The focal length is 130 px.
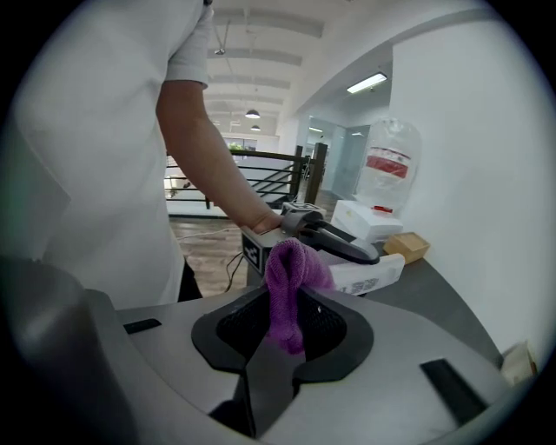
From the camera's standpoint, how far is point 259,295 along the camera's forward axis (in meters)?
0.08

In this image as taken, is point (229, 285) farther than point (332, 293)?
Yes

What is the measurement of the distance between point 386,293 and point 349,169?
3766 mm

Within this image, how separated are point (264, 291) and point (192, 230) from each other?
1.95m

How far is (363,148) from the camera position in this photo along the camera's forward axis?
2.75 m

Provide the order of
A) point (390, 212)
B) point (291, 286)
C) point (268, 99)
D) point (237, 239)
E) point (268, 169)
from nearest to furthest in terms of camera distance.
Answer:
point (291, 286) → point (390, 212) → point (237, 239) → point (268, 169) → point (268, 99)

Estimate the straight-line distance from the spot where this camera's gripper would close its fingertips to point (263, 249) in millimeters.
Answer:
51

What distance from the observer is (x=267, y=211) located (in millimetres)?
225

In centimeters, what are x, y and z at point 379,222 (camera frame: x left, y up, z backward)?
(-43.9, -1.6, -52.3)

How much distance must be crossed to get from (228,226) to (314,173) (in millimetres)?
1501

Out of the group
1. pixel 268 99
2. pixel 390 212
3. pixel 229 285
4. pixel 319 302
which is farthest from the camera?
pixel 268 99

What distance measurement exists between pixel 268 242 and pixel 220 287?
1161 millimetres

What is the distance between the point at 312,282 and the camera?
102mm

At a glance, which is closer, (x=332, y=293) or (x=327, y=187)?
(x=332, y=293)

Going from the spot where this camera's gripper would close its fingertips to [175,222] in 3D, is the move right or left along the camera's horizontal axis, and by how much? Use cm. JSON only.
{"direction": "left", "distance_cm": 167.1}

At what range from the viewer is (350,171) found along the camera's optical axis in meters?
3.27

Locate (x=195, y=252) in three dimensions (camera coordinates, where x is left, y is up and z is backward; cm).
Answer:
(99.7, -37.3, -128.9)

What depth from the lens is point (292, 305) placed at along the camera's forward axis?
9.5 cm

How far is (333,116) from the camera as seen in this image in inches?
121.61

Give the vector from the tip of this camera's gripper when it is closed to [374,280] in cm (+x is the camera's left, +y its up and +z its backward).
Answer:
(-11.7, -2.0, -2.4)

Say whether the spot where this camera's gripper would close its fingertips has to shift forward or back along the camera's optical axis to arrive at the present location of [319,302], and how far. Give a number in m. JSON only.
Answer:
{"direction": "back", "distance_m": 0.033}

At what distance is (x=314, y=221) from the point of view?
20.0 centimetres

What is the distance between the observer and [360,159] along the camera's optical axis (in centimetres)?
290.7

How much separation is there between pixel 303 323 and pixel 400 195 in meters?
0.70

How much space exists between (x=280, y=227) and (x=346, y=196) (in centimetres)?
378.8

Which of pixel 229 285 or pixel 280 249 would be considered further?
pixel 229 285

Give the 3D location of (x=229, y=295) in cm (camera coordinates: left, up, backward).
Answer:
(3.7, -5.3, -8.0)
